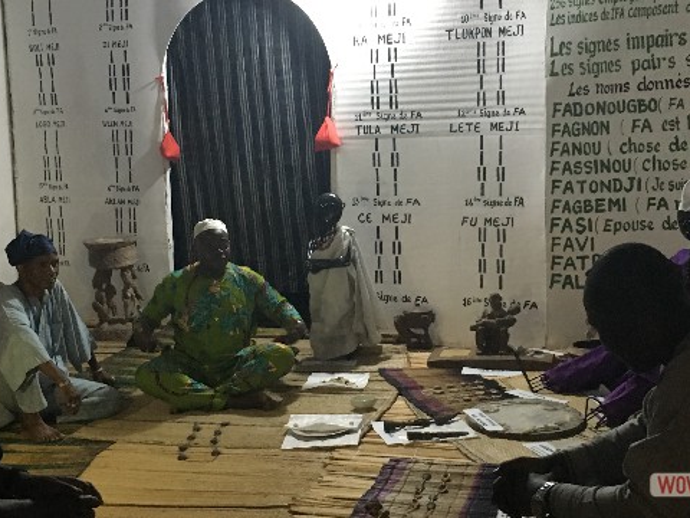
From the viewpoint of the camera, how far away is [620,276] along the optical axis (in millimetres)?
2124

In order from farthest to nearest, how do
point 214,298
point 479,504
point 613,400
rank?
point 214,298 > point 613,400 > point 479,504

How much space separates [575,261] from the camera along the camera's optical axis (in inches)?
226

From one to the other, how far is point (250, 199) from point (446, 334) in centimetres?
177

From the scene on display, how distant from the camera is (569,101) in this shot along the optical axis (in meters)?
5.62

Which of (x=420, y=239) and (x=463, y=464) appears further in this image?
(x=420, y=239)

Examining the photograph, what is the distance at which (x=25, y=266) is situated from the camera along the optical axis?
4583mm

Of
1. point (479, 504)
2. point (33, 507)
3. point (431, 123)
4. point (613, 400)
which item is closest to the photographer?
point (33, 507)

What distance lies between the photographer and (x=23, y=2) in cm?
691

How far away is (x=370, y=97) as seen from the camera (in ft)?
20.5

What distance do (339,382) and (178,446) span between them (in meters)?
1.24

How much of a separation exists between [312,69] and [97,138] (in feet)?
6.00

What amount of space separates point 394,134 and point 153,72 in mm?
1936

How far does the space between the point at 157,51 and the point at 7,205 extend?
5.79 ft

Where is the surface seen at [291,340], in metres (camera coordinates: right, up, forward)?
(-0.31, -0.46, 5.10)

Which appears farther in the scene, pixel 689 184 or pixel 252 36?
pixel 252 36

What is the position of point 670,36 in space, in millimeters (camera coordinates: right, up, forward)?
(1947, 1329, 5408)

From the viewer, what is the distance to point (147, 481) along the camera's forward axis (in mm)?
3890

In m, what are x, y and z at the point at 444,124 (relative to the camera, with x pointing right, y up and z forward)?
(0.68, 0.91, 6.11)

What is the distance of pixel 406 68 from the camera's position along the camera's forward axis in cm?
613

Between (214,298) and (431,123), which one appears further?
(431,123)

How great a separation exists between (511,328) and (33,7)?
437 centimetres

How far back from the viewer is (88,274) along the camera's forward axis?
7093 mm
